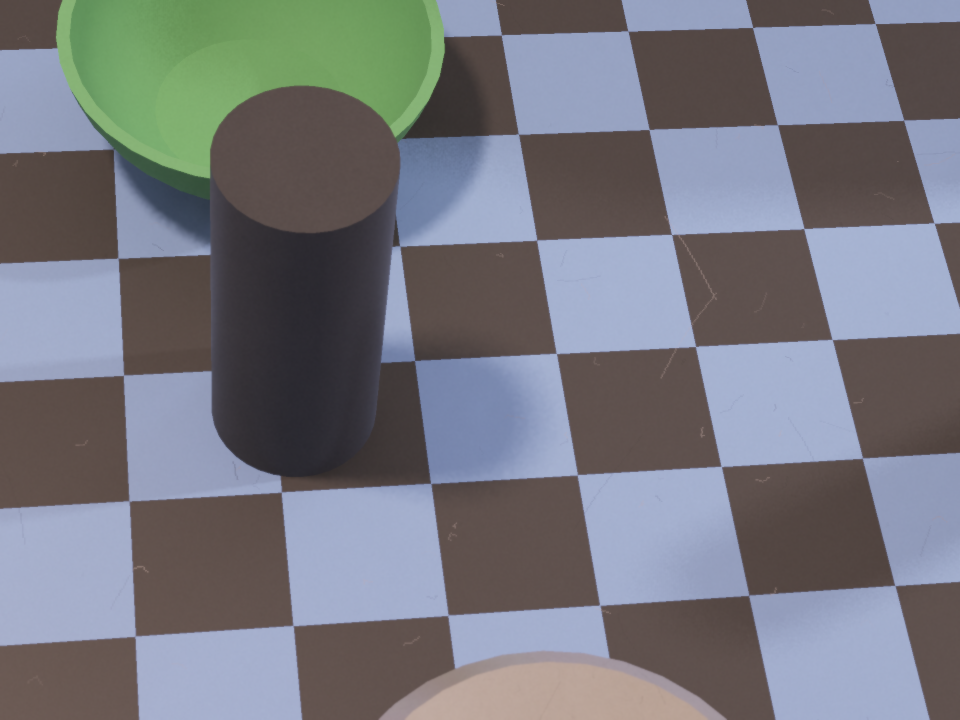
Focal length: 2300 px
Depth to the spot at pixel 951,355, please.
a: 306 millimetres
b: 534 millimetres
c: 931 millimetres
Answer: b
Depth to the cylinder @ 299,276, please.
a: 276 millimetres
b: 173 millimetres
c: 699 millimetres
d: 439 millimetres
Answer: d
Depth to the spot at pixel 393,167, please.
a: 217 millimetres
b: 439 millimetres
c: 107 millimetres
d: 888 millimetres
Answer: b
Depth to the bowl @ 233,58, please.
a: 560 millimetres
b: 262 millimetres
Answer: a
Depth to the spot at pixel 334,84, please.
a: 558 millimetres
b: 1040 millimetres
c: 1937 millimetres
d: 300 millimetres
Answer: a
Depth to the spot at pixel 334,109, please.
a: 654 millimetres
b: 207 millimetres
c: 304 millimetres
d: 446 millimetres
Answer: d
